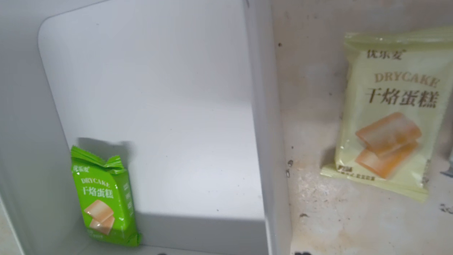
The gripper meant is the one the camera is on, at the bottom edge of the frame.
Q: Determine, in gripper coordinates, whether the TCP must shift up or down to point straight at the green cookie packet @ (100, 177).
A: In the gripper frame, pointing straight at the green cookie packet @ (100, 177) requires the gripper to move down.
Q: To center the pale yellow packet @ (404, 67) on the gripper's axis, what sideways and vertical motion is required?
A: Move 3.1 in to the right and 2.2 in up to align with the pale yellow packet @ (404, 67).
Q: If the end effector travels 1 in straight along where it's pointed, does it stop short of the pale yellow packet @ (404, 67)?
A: Yes
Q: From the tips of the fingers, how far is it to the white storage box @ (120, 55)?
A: roughly 5.6 in
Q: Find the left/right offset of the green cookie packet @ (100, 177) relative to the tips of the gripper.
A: Probably 4.1 in to the left.
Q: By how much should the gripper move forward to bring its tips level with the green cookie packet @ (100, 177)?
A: 3.3 in along the approach axis.
